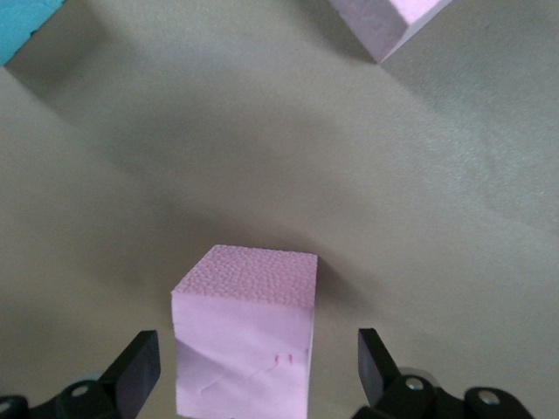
(1) How far off is the pink block located at <245, 345> from whoever took this picture?
Solution: Its depth is about 137 millimetres.
(2) How far should the hand move laterally to line up with the pink block located at <245, 345>?
Solution: 4 millimetres left, more or less.
